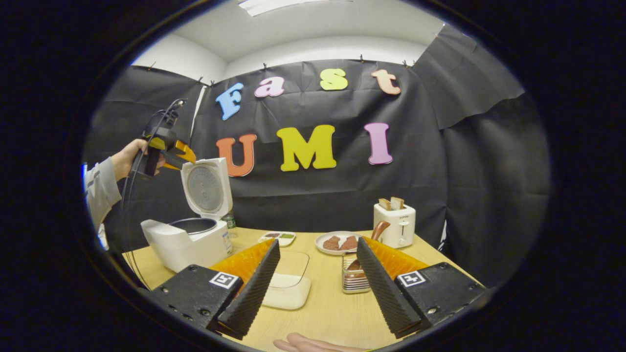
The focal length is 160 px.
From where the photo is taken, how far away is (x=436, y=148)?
79.8 cm

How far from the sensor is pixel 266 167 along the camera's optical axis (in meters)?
0.97

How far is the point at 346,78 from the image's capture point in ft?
2.98

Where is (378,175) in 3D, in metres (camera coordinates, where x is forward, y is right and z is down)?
(0.907, 0.389, -0.028)

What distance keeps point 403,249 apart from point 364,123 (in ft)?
2.74

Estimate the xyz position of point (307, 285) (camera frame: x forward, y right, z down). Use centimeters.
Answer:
(31.9, -1.9, 31.2)

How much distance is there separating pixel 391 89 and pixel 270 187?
1172 millimetres

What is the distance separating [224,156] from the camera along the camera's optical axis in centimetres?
94.3

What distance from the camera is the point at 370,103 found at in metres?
0.88

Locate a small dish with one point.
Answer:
(277, 237)

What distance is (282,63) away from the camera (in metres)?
0.96

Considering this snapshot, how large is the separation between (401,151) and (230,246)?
106.2cm

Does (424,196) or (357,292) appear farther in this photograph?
(424,196)

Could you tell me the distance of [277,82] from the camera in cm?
93.1

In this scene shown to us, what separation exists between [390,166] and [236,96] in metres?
1.25

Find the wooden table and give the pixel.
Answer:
[323, 313]

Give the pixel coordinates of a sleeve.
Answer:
(100, 188)

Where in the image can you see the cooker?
[188, 244]

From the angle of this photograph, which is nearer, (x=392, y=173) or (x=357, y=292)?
(x=357, y=292)

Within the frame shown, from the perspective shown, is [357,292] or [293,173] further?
[293,173]

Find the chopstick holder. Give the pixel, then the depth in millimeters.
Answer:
(353, 278), 284 millimeters

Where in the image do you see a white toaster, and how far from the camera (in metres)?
(395, 222), 0.467 metres

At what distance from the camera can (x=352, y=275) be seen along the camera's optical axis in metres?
0.29
